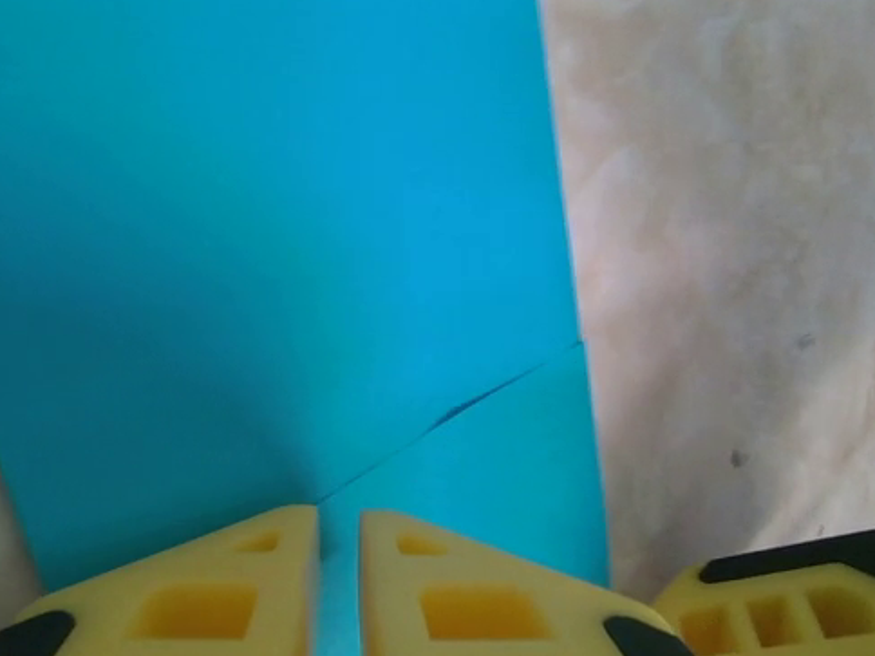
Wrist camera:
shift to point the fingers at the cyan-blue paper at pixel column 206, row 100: Left by 0.016 m and up by 0.055 m
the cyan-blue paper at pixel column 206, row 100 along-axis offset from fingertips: 0.015 m
